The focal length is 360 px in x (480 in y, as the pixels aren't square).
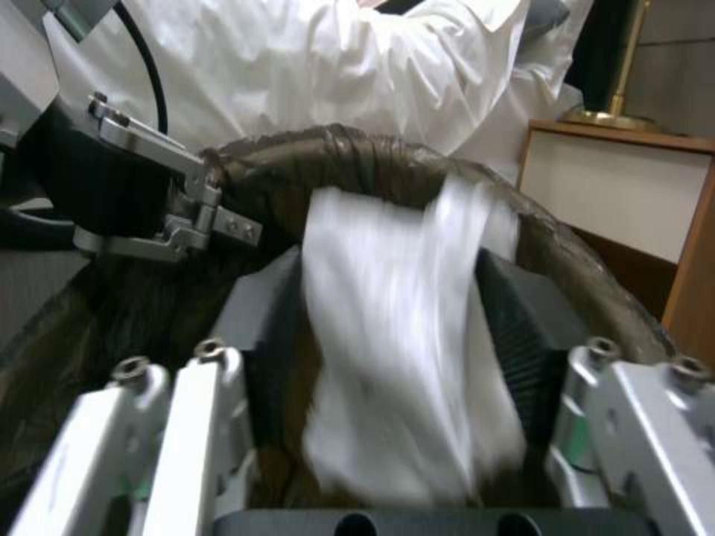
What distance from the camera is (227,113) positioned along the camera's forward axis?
560 mm

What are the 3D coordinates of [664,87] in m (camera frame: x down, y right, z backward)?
(-0.351, 0.806, -0.930)

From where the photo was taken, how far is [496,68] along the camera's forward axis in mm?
722

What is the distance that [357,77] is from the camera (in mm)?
643

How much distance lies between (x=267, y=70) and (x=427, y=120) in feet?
1.033

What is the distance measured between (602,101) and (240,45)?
1006 mm

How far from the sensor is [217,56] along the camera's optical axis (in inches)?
21.35

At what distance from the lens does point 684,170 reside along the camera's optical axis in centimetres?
64.2

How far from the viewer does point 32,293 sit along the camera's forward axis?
0.577 m

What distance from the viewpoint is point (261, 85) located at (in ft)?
1.877

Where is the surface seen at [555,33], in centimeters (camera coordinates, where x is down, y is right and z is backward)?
(-44.5, 50.5, -90.7)

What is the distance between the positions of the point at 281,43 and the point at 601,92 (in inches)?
37.01

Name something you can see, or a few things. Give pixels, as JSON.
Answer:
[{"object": "white tissue", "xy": [401, 335]}]

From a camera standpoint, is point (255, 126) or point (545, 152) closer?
point (255, 126)

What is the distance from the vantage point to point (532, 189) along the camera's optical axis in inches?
36.34

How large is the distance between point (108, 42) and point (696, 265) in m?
1.028

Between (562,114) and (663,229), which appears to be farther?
(562,114)

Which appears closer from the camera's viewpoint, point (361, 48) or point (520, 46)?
point (361, 48)
